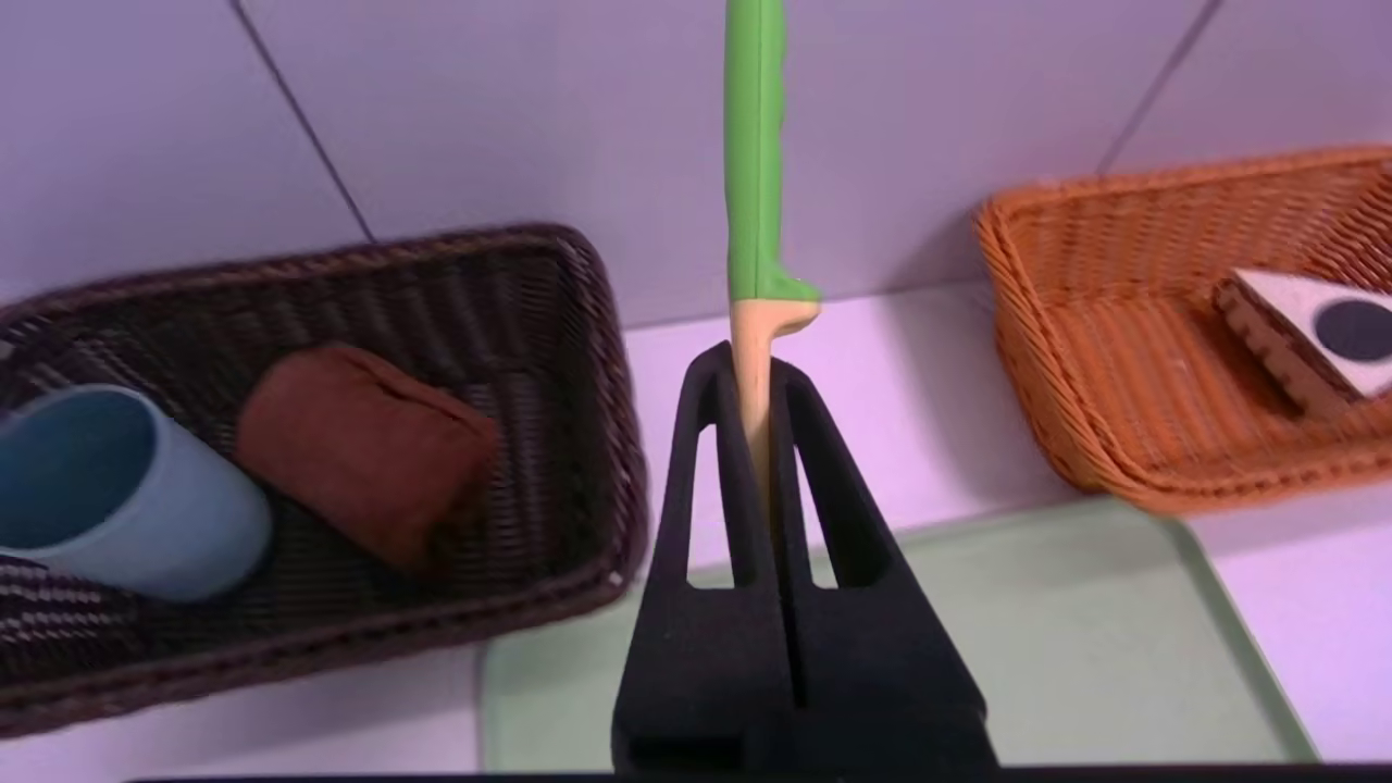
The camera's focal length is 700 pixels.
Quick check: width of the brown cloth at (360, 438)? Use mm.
The brown cloth at (360, 438): about 78mm.

